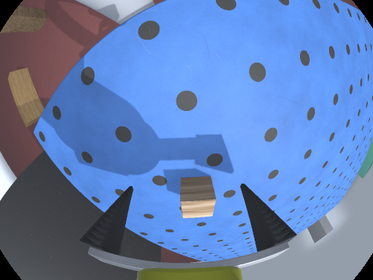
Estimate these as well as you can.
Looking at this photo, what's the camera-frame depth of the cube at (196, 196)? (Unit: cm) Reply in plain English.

It's about 10.5 centimeters away.

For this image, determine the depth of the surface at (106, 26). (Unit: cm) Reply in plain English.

About 49.8 centimeters.

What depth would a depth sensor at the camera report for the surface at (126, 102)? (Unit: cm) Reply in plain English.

9.1 centimeters or so.

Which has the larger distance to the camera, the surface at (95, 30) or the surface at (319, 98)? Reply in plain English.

The surface at (95, 30), it's more distant.

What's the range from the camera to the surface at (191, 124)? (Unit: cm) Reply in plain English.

It's roughly 10.1 centimeters from the lens.

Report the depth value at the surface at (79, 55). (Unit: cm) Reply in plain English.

I'd estimate 56.0 centimeters.

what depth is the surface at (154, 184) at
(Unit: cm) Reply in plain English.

Estimated at 13.2 centimeters.

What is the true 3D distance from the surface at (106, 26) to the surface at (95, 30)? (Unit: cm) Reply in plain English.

Best guess: 7.9 centimeters.

